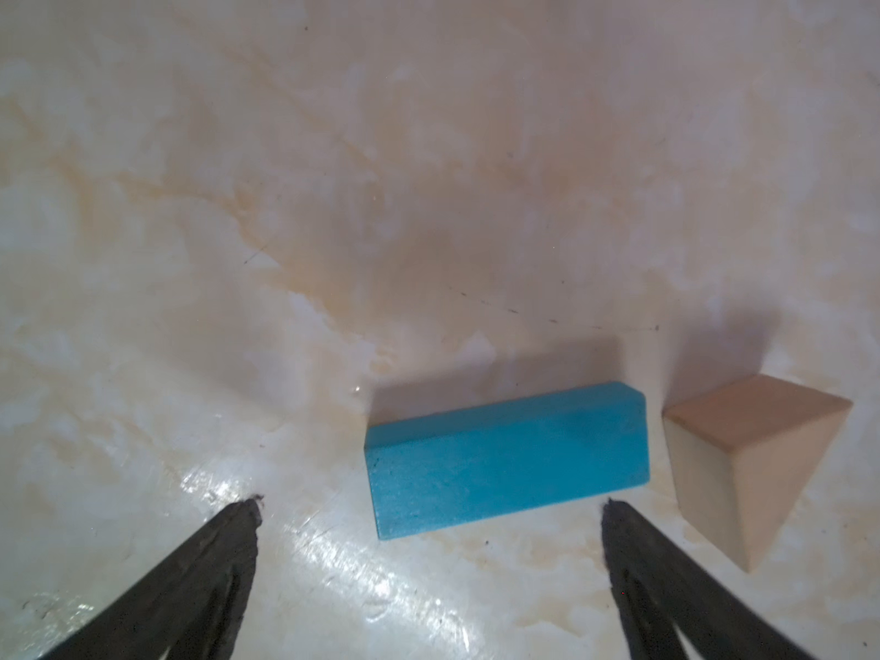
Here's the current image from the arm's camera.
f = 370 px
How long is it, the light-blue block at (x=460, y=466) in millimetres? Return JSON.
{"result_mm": 88}

